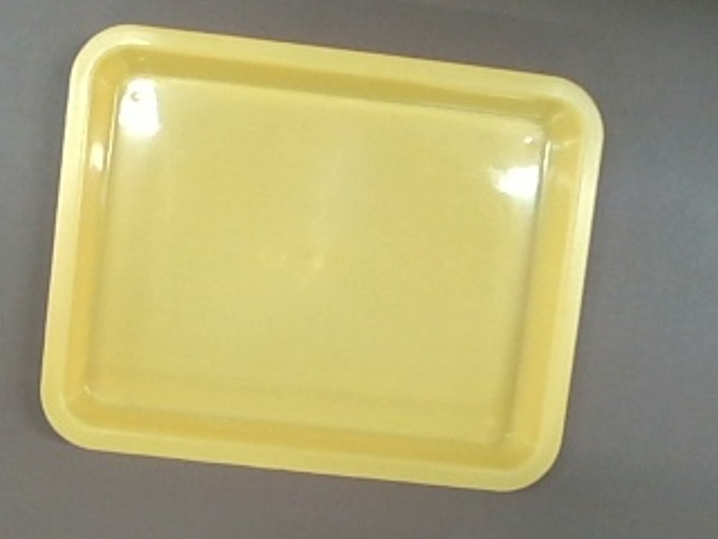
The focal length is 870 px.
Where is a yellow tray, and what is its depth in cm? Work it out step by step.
Position in the image: (318, 260)
Edge pixels: (55, 231), (581, 289)
Apparent size = √((581 − 55)² + (289 − 231)²) = 529 px
True size ≈ 34.1 cm
Distance = focal length × true size ÷ apparent size = 870 × 34.1 ÷ 529 = 56.1 cm
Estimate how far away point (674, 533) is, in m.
0.589
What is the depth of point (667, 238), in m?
0.576
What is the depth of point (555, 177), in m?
0.568
